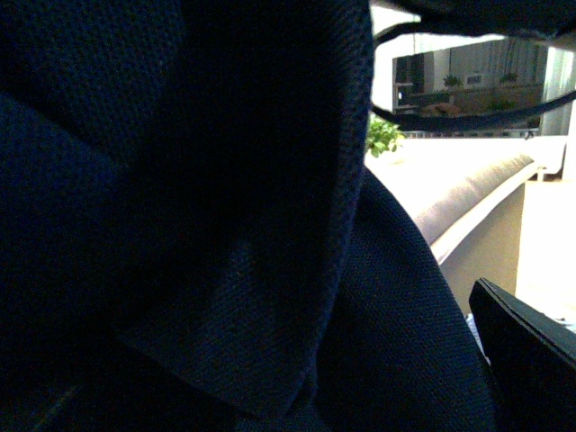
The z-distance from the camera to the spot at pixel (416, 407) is 7.4 cm.
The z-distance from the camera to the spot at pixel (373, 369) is 7.5 cm.
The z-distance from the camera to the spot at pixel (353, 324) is 7.4 cm.
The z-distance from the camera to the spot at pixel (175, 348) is 6.3 cm.
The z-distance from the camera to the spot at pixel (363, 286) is 7.3 cm.
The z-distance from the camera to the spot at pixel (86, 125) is 5.7 cm.
